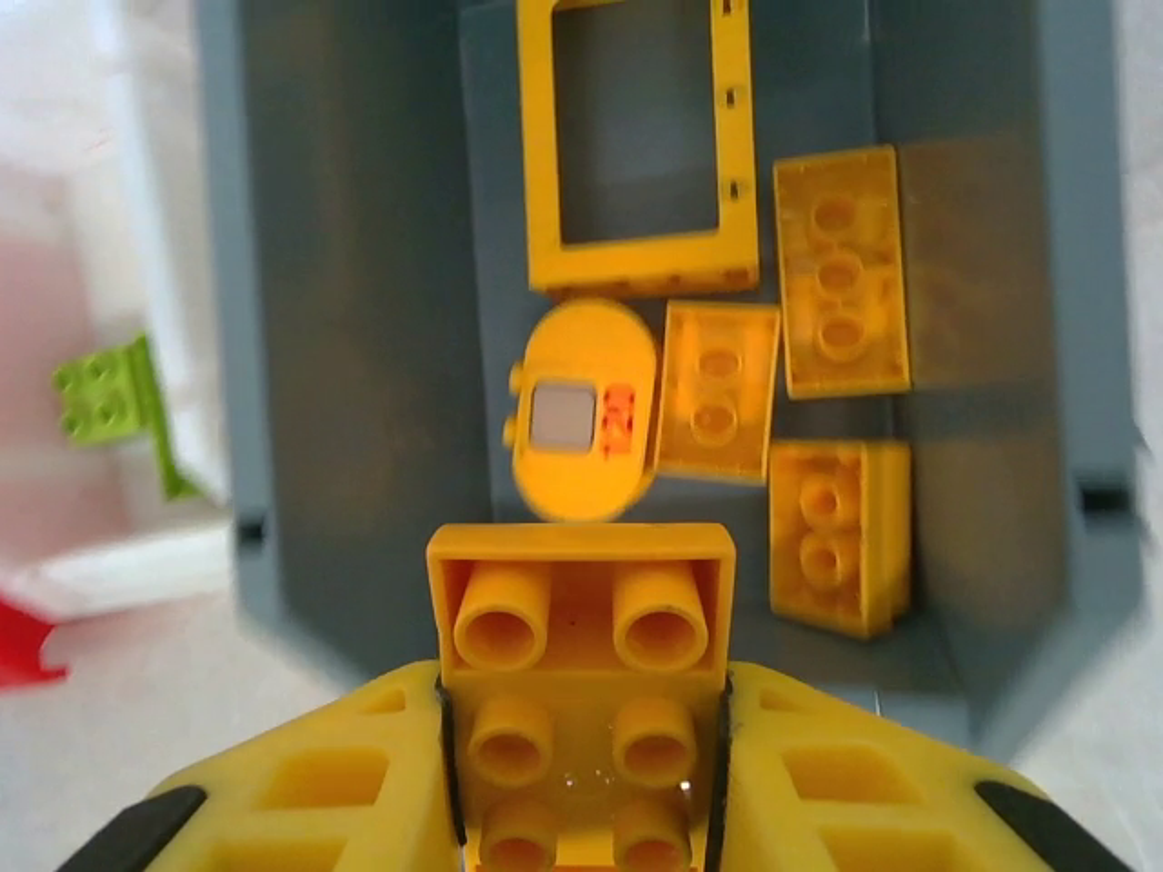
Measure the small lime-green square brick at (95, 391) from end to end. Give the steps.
Actual size ≈ 3.1 cm
Edge pixels: (87, 357), (108, 442)
Size in the image = √((108 − 87)² + (442 − 357)²) = 88 px
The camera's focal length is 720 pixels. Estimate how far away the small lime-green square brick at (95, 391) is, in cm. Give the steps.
Depth = focal length × actual size ÷ size in the image = 720 × 3.1 ÷ 88 = 25.4 cm
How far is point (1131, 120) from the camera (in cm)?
19.6
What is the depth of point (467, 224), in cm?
23.4
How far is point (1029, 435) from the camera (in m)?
0.117
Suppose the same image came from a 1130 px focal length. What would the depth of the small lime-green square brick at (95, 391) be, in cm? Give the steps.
Depth = focal length × actual size ÷ size in the image = 1130 × 3.1 ÷ 88 = 39.8 cm
